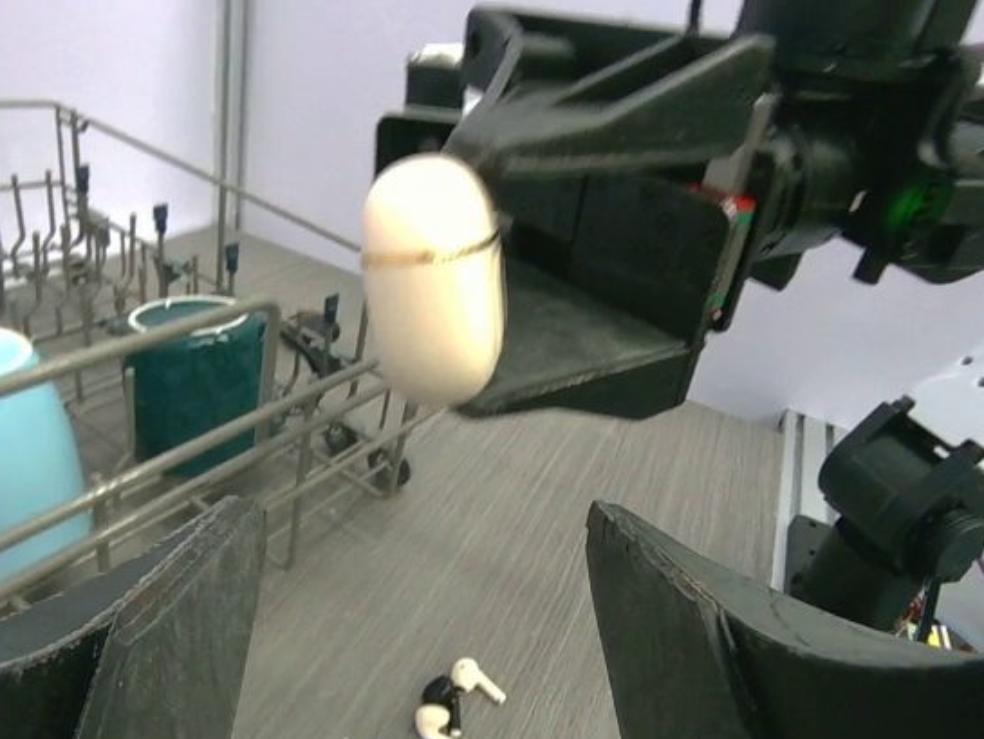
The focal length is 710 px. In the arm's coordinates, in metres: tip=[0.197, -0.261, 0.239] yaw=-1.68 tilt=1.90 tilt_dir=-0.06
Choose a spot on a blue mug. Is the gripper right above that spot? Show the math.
Blue mug: pixel (4, 456)
Spot straight below the gripper: (426, 518)
Gap right in the image ≈ -0.173 m
Gap up in the image ≈ 0.143 m
Image right, in the arm's axes = (cos(yaw), sin(yaw)) = (cos(-1.68), sin(-1.68)) = (-0.109, -0.994)
Image up, in the arm's axes = (-sin(yaw), cos(yaw)) = (0.994, -0.109)
Move = gap right × image right + gap up × image up = -0.173 × (-0.109, -0.994) + 0.143 × (0.994, -0.109) = (0.161, 0.156) m
Goal = tip + move = (0.197, -0.261) + (0.161, 0.156) = (0.358, -0.105) m
Length of the move = √(0.161² + 0.156²) = 0.224 m
Lined up (within 0.02 m)? 0.224 ≥ 0.02, so no
